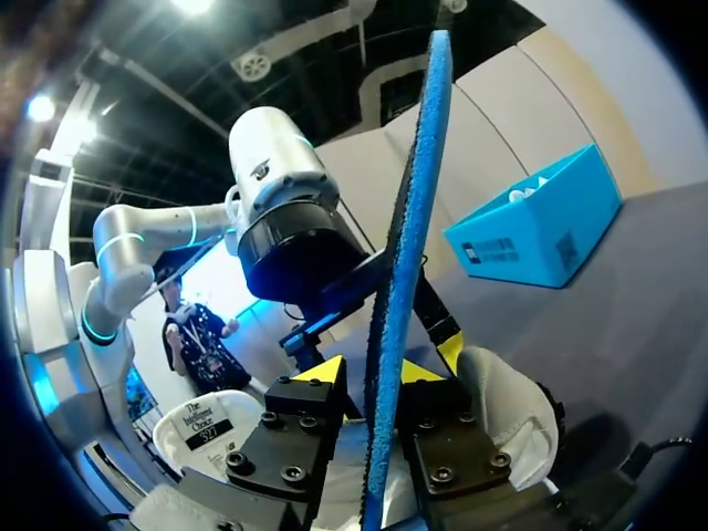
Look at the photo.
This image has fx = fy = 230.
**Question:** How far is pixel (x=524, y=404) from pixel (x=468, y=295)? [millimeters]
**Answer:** About 442 mm

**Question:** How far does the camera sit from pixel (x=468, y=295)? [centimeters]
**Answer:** About 48.2 cm

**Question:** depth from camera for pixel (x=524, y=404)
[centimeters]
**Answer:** About 6.9 cm

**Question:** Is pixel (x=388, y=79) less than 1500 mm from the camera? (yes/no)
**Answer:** No

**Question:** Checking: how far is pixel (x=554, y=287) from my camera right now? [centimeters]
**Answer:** About 26.3 cm

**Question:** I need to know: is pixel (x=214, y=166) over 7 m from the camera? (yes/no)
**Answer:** No

